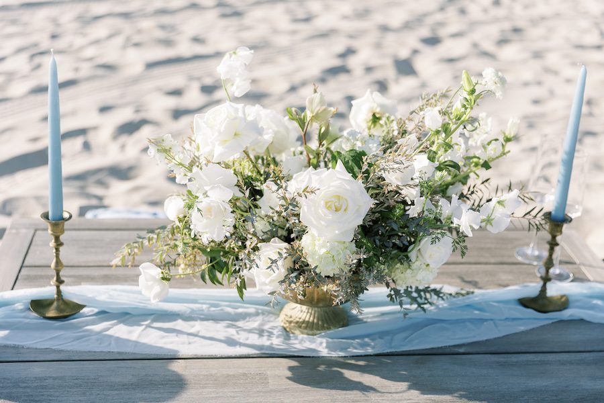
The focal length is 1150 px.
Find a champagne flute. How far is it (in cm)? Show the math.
Position in the image: (570, 211)
Opposite edges: (556, 281), (584, 149)
Apparent span = sqrt((584 - 556)^2 + (281 - 149)^2) = 135 px
Real span: about 22.7 cm
Distance from the camera = focal length * real span / apparent span = 1150 * 22.7 / 135 = 193.4 cm
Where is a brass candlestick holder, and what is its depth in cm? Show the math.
Position in the image: (56, 265)
Opposite edges: (55, 318), (63, 211)
Apparent span = sqrt((63 - 55)^2 + (318 - 211)^2) = 107 px
Real span: about 15.7 cm
Distance from the camera = focal length * real span / apparent span = 1150 * 15.7 / 107 = 168.7 cm
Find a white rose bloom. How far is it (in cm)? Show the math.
Position in the image: (335, 204)
Opposite edges: (329, 240), (341, 162)
Apparent span = sqrt((341 - 329)^2 + (240 - 162)^2) = 79 px
Real span: about 9.9 cm
Distance from the camera = focal length * real span / apparent span = 1150 * 9.9 / 79 = 144.1 cm
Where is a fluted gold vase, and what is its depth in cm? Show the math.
Position in the image: (312, 313)
Opposite edges: (280, 313), (345, 312)
Apparent span = sqrt((345 - 280)^2 + (313 - 312)^2) = 65 px
Real span: about 9.6 cm
Distance from the camera = focal length * real span / apparent span = 1150 * 9.6 / 65 = 169.8 cm
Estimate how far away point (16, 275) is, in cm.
180.1
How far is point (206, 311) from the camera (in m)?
1.738
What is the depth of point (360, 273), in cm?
152.6
